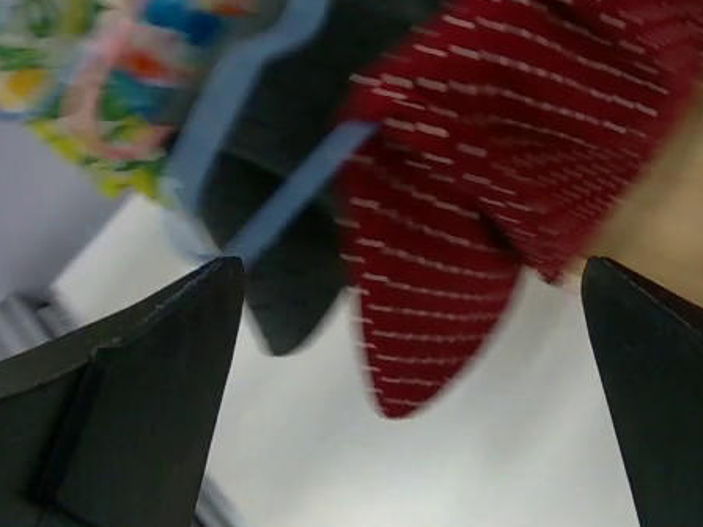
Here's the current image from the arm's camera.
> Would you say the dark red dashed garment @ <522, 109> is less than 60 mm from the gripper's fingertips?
No
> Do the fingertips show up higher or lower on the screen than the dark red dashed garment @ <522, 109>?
Lower
